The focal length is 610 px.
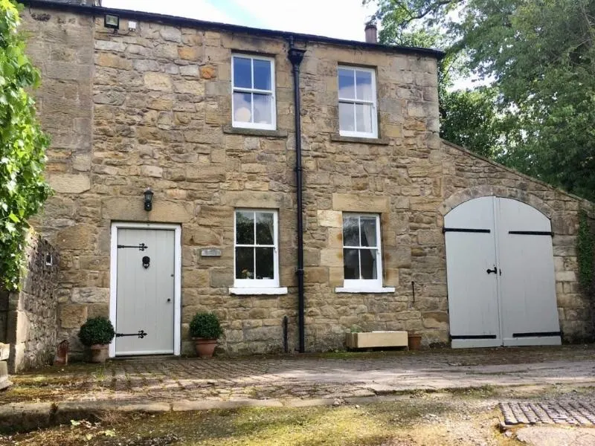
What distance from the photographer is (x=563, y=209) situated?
11.9 meters

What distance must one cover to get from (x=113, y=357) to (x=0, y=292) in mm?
3354

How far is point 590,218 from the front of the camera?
1194 centimetres

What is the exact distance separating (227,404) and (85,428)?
3.00ft

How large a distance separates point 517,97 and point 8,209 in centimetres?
1258

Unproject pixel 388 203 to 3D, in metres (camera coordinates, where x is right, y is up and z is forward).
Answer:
(1.63, 0.35, 10.93)

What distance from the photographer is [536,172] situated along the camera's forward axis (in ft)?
48.1

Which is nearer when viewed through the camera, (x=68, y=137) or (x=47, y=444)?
(x=47, y=444)

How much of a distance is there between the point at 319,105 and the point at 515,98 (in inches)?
255

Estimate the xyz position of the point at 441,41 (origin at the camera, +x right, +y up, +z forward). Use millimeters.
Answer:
(4680, 5889, 19875)

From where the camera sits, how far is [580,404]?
13.8ft

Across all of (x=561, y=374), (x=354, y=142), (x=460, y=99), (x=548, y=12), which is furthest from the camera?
(x=460, y=99)

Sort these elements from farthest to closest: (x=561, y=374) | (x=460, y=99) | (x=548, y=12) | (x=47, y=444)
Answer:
(x=460, y=99) > (x=548, y=12) > (x=561, y=374) > (x=47, y=444)

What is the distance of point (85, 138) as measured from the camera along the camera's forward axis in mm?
9531

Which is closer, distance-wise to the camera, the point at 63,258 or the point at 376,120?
the point at 63,258

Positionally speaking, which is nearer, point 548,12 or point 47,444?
point 47,444

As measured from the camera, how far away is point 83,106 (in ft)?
31.4

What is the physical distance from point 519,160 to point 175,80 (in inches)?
344

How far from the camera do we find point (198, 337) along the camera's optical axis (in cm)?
943

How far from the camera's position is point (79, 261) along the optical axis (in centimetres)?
923

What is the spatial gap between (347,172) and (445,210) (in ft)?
6.52

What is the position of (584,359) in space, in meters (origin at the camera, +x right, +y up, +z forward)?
(3.76, -1.79, 8.02)

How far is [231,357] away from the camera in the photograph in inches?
373
